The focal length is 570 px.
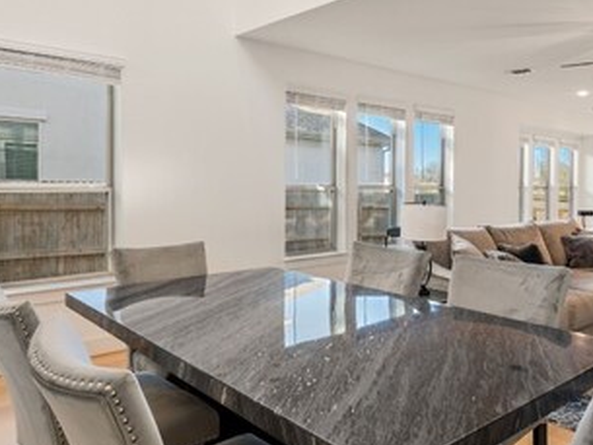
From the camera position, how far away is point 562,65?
18.9 feet

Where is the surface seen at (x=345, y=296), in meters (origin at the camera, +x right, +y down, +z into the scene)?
(0.20, 0.29, 2.32)

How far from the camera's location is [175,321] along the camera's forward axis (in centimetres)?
191

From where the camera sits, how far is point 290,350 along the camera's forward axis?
1.59m

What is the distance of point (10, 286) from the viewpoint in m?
3.90

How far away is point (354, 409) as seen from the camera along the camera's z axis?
3.94 ft

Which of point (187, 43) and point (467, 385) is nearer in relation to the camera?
point (467, 385)

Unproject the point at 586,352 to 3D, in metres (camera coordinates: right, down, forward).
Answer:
(0.79, 0.35, 1.58)

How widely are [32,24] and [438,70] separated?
4195mm

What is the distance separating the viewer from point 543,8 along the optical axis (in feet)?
13.1

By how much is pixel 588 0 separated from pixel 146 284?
3.44m

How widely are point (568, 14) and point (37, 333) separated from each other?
14.0ft

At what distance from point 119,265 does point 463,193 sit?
5312 mm

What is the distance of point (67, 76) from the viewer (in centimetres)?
388

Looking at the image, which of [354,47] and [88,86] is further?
[354,47]

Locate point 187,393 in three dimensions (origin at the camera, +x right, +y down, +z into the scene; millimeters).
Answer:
(-371, 579, 1992)

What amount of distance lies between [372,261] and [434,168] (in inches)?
173

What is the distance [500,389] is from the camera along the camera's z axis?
1317 mm

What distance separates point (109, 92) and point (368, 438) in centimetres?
373

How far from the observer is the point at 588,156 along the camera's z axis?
9957mm

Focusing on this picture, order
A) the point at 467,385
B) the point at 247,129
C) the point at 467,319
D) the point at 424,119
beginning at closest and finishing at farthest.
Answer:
the point at 467,385
the point at 467,319
the point at 247,129
the point at 424,119

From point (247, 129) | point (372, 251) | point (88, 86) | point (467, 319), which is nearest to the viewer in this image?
point (467, 319)

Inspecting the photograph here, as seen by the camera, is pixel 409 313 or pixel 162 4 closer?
pixel 409 313
